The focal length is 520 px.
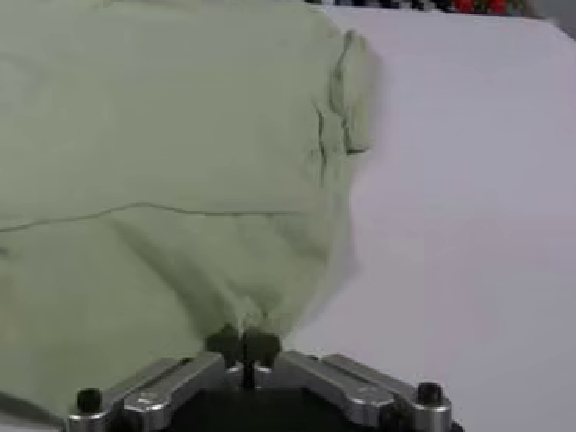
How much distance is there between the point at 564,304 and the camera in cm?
27.7

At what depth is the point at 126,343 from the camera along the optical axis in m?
0.244

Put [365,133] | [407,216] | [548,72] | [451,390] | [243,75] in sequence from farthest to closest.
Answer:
[548,72]
[243,75]
[365,133]
[407,216]
[451,390]

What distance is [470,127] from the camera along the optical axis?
0.419 metres

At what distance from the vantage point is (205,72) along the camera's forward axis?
0.446 meters

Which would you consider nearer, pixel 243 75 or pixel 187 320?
pixel 187 320

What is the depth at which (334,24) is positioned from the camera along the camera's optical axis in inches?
22.52

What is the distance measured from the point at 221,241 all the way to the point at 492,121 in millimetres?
262

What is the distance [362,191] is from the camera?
33.7 cm

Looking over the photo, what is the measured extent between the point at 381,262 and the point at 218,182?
0.363 ft

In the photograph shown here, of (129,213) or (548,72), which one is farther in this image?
(548,72)

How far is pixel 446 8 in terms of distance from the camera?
1.390 m

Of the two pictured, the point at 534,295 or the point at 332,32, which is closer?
the point at 534,295

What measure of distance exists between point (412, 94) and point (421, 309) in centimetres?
24.6

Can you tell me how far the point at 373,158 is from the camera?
1.211 feet

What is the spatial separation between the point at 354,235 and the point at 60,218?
0.168 metres

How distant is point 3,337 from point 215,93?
0.856ft

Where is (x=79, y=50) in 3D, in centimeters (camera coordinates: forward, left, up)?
(46.5, 19.4, 15.3)

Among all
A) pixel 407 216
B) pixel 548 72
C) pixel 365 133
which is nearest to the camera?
pixel 407 216

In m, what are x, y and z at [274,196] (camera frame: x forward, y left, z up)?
(0.318, 0.009, 0.012)

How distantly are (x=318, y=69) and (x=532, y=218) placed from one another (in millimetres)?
226

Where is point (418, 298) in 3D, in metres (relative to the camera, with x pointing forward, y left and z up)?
(0.270, -0.065, -0.042)

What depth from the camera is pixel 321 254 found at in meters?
0.284
